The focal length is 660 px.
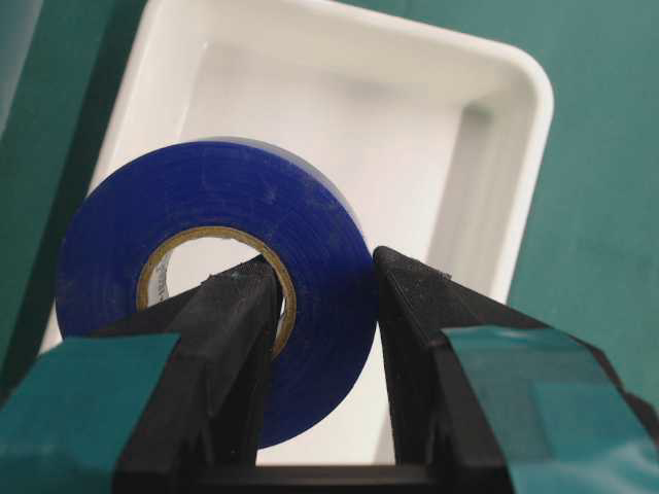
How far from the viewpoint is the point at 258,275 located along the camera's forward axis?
0.463 ft

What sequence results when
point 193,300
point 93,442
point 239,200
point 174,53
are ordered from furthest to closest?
1. point 174,53
2. point 239,200
3. point 193,300
4. point 93,442

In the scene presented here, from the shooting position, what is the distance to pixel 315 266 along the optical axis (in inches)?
5.71

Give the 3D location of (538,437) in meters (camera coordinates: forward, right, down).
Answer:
(0.073, 0.024, 0.022)

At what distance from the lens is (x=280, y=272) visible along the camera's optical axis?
0.145m

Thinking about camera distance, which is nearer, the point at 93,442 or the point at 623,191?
the point at 93,442

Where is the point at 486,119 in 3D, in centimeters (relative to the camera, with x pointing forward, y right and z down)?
(38.9, 9.9, -7.2)

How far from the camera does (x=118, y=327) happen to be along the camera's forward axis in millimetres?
106

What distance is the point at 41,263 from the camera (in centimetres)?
39.1

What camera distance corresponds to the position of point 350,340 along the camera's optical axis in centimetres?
14.9

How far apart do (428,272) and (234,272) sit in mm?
42

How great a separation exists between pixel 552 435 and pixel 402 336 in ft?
0.144

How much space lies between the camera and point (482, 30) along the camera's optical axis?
0.396 meters

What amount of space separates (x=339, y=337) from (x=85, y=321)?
57 millimetres

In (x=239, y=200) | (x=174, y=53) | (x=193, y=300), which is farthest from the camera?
(x=174, y=53)

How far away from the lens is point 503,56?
13.85 inches

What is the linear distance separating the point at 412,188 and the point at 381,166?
0.075 ft

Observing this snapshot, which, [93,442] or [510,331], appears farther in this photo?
[510,331]

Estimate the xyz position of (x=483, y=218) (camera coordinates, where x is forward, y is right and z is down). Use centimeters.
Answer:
(37.3, 9.3, -1.3)

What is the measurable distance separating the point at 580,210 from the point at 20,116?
0.343 metres

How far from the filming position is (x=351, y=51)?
37.9cm

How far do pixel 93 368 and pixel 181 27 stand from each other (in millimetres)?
325
